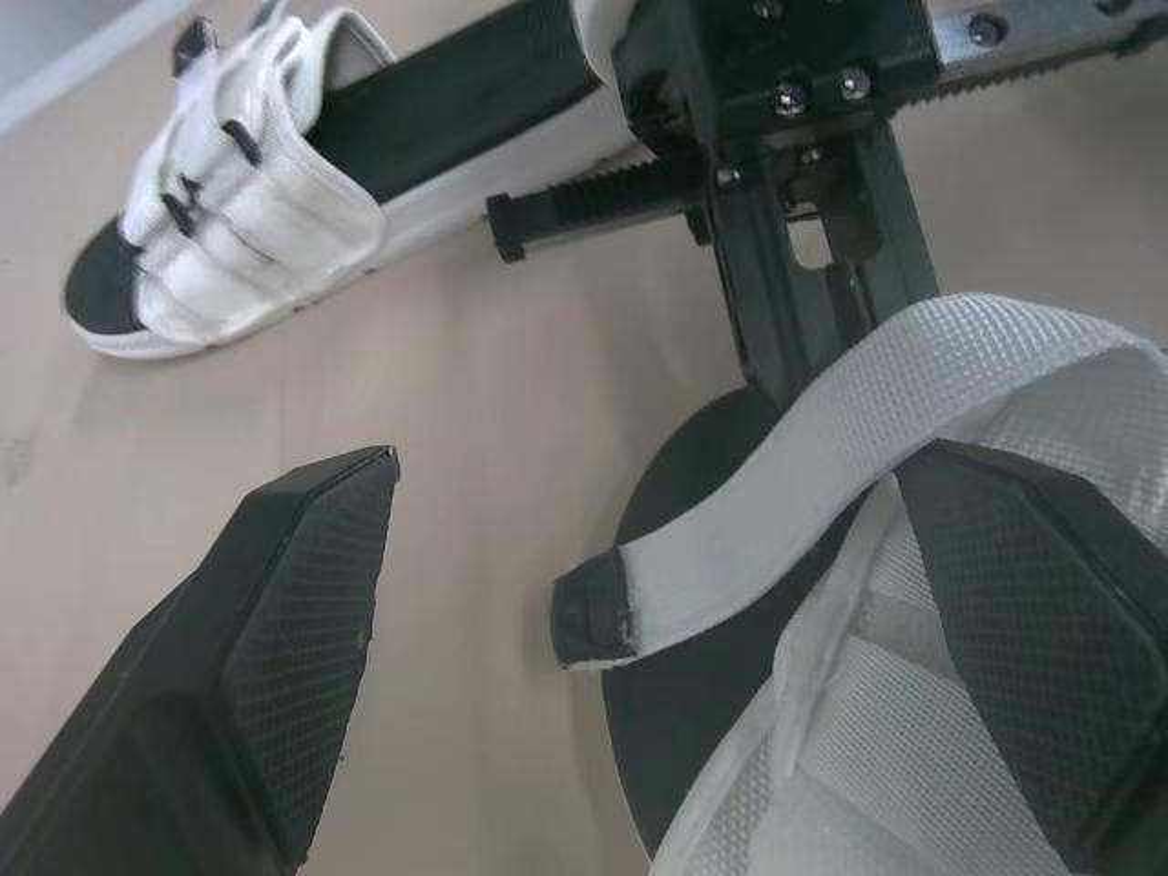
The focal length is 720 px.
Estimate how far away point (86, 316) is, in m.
0.280
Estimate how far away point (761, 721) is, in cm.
11.8
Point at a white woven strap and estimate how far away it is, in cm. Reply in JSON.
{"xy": [245, 223], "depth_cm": 24.0}
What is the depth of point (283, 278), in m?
0.259
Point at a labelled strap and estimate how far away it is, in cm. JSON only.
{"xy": [946, 360], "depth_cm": 9.3}
